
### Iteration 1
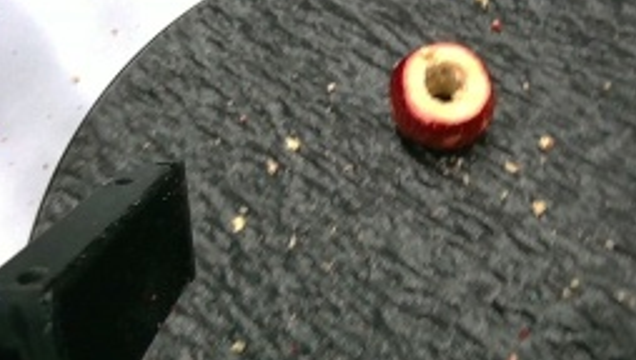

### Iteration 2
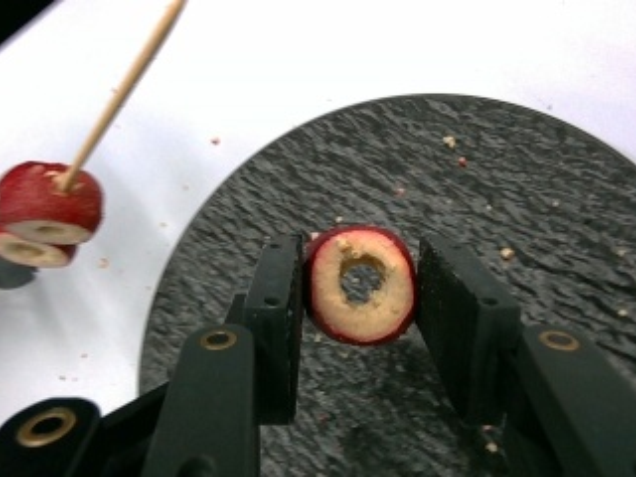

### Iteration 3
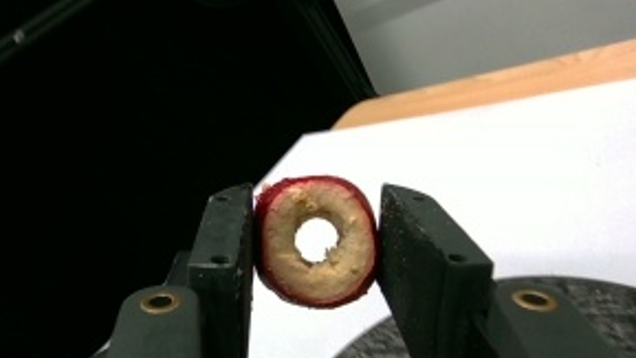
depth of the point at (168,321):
6.1 cm.
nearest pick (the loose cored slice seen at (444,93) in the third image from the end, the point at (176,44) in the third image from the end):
The loose cored slice seen at (444,93) in the third image from the end.
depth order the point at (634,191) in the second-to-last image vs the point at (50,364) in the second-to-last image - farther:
The point at (50,364) in the second-to-last image.
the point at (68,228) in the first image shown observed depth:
7.6 cm.
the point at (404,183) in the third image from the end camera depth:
16.2 cm.
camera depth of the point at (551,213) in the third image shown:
28.4 cm.
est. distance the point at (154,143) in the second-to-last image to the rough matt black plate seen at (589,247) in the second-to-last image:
23.7 cm.
